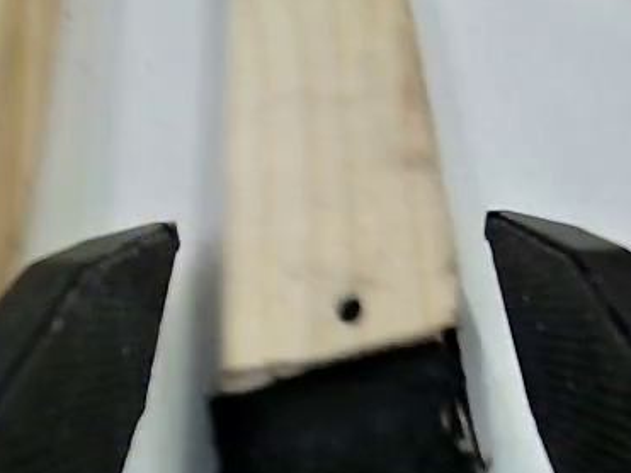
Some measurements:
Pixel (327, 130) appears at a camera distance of 0.105 m.
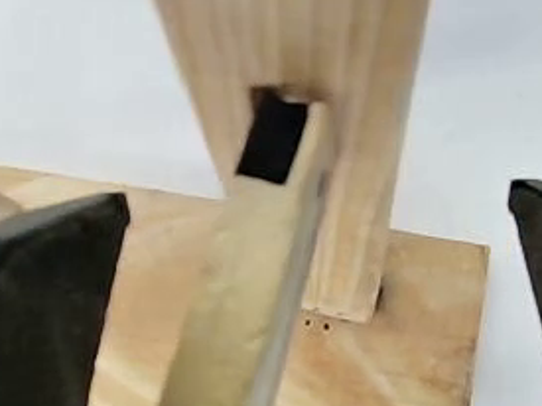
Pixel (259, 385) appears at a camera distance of 0.076 m.
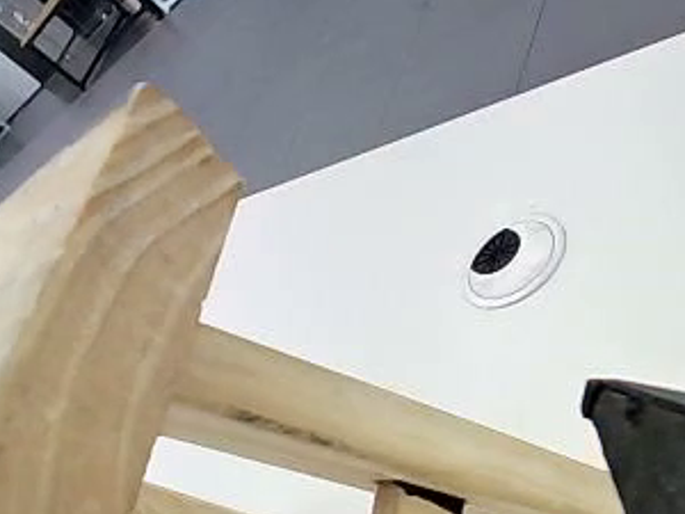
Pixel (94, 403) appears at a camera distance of 0.089 m.
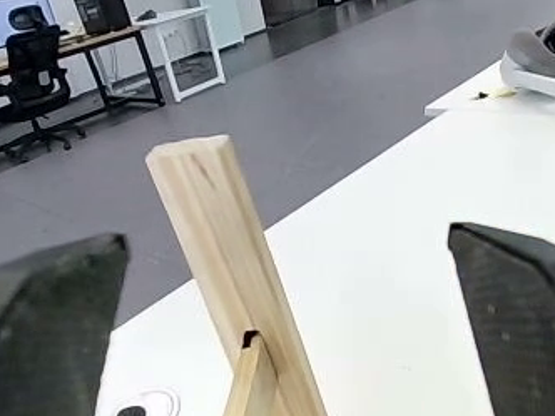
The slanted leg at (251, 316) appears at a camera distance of 0.195 m.
